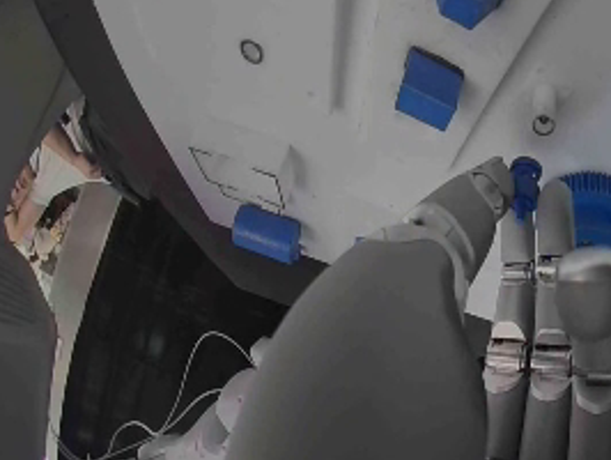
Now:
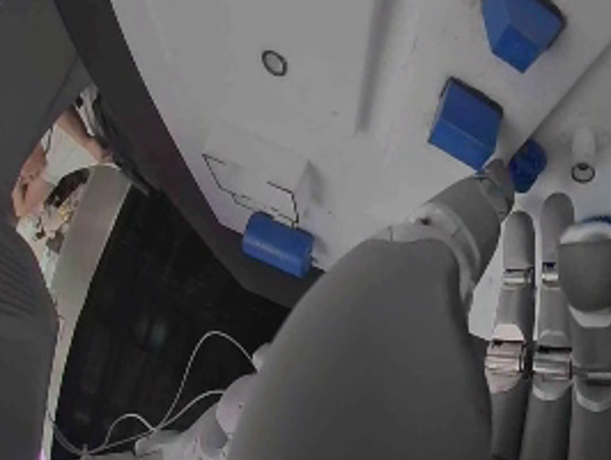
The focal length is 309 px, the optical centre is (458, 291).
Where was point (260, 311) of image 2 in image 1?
[257, 313]
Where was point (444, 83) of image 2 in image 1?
[407, 53]
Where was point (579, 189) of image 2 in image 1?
[543, 144]
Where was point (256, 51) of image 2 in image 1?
[234, 42]
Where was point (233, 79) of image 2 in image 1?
[214, 71]
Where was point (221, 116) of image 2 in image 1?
[206, 109]
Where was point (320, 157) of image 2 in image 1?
[300, 141]
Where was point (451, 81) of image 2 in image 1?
[413, 50]
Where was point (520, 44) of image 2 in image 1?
[464, 3]
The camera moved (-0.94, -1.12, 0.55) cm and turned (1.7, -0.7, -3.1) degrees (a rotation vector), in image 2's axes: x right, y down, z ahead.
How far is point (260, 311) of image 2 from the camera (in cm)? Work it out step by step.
Same point in image 1: (257, 313)
Lens distortion: too large to triangulate
Depth ≈ 124.6 cm
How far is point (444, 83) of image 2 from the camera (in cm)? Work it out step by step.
Same point in image 1: (407, 53)
Lens distortion: too large to triangulate
Depth ≈ 10.0 cm
